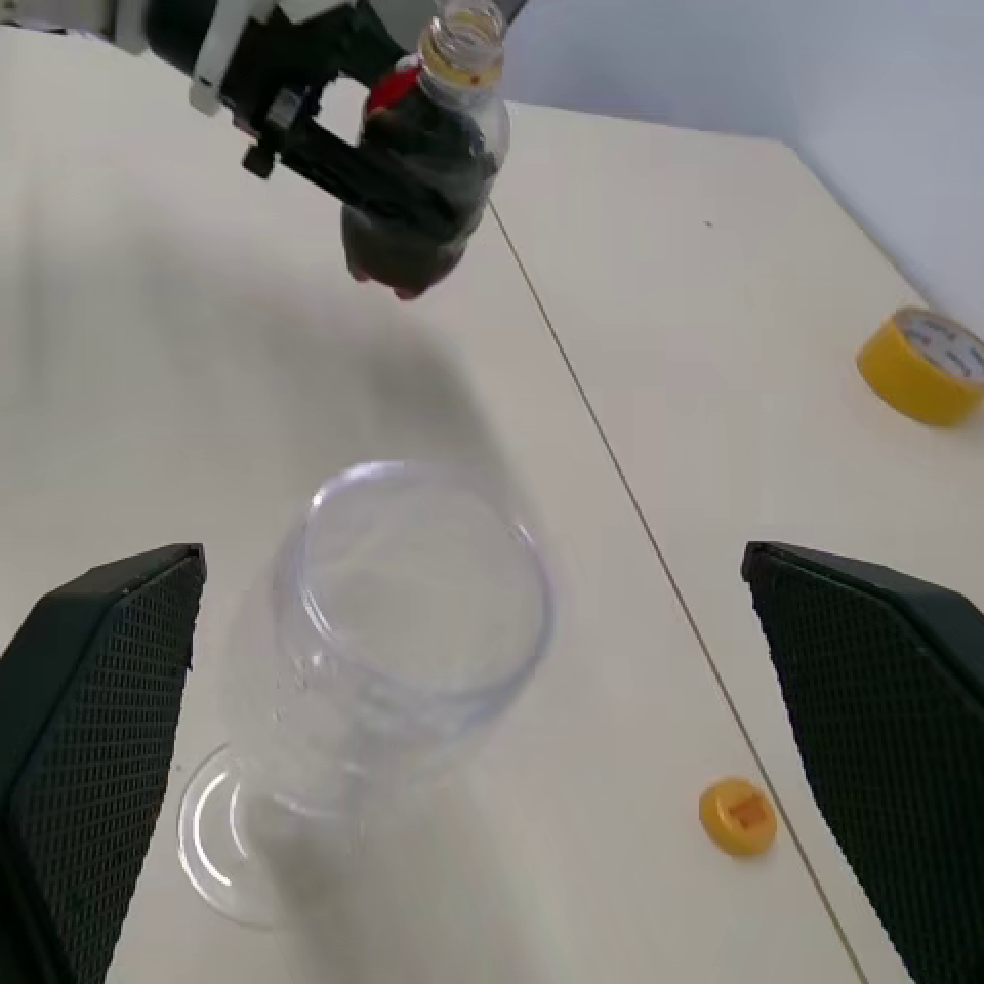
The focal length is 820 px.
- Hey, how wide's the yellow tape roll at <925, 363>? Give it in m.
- Roughly 0.082m
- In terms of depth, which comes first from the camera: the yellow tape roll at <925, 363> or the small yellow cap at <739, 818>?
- The small yellow cap
